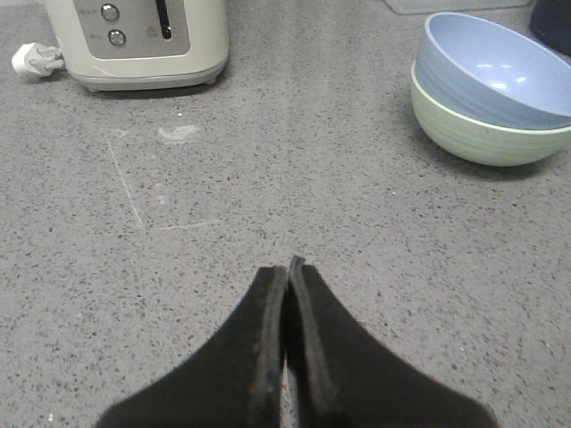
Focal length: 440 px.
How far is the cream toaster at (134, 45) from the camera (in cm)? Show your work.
Actual size: about 14.2 cm
Edges: (60, 45), (228, 45)
Size in the image = 228 - 60 = 168 px
Distance from the camera = focal length * actual size / size in the image = 440 * 14.2 / 168 = 37.2 cm
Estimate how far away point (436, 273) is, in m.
0.273
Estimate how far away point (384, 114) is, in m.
0.395
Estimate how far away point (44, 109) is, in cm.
39.6
